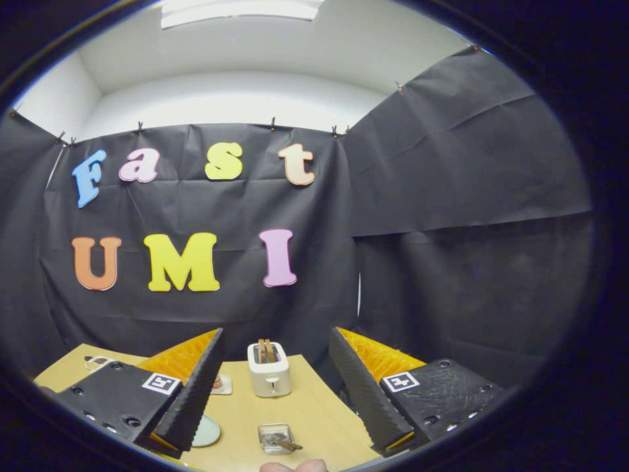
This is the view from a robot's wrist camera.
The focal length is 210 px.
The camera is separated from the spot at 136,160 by 29.6 in.
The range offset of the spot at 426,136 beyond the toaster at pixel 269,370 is 6.7 in.
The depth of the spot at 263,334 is 34.5 in.
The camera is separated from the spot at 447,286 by 23.9 in.
